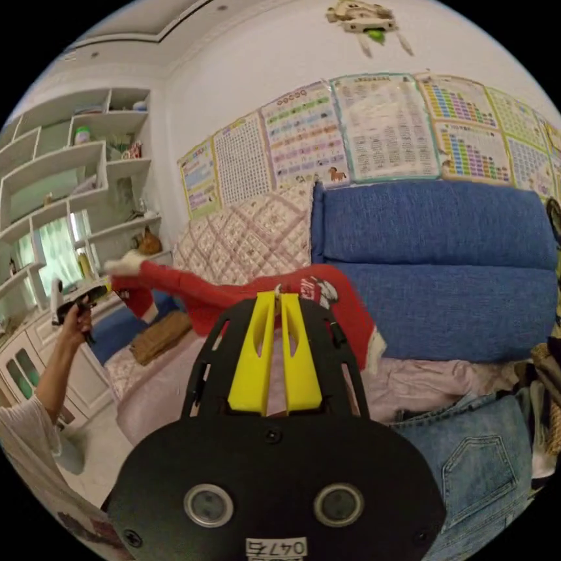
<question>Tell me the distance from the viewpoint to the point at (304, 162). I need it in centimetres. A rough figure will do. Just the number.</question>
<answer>174</answer>
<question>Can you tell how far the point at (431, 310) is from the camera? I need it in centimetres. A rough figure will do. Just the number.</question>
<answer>71</answer>
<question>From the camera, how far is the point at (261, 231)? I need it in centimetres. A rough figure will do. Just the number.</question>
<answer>129</answer>
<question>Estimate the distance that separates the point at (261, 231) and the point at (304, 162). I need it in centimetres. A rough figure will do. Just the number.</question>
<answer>107</answer>
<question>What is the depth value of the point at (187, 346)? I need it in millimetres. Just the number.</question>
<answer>1352</answer>
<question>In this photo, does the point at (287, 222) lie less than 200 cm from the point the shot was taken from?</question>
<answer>Yes.</answer>
